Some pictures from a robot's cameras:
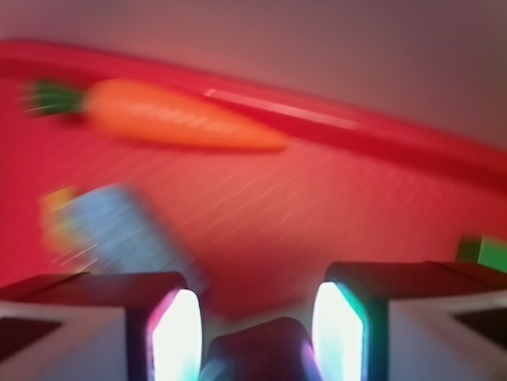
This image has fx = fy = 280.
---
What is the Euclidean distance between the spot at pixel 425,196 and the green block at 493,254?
4.9 cm
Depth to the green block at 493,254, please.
14.7 cm
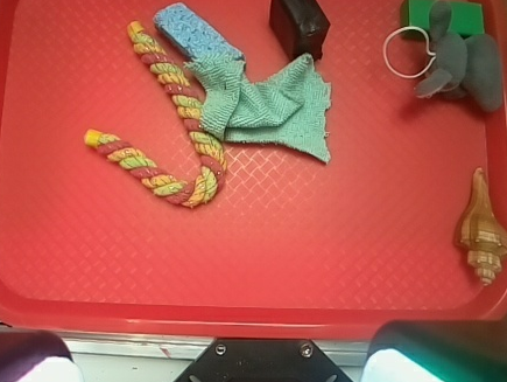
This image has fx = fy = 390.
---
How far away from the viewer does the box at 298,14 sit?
29.6 cm
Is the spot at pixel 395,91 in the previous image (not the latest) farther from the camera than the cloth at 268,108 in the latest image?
no
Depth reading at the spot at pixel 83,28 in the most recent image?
31.7 cm
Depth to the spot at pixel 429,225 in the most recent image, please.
31.9 cm
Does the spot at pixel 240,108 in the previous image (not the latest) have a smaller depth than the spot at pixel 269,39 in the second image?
yes
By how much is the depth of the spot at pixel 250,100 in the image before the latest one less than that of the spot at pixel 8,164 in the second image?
14.0 cm
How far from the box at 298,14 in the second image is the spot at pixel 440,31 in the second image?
11.0 cm
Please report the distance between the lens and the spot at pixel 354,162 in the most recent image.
32.0 cm
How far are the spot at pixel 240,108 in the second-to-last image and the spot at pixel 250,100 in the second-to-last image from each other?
0.7 cm
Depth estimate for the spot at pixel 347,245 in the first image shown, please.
15.6 cm
